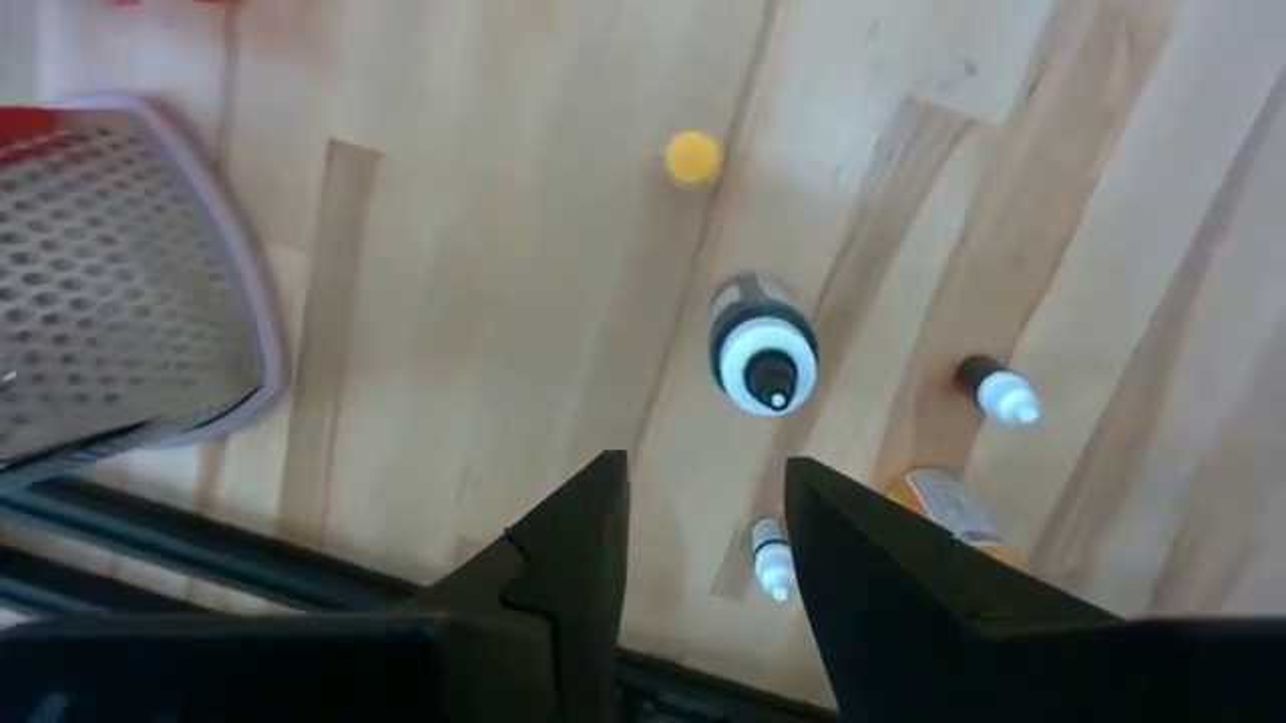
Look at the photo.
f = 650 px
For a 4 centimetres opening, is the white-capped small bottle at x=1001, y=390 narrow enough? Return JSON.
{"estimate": true}

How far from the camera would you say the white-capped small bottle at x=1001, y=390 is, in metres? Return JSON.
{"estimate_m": 0.242}

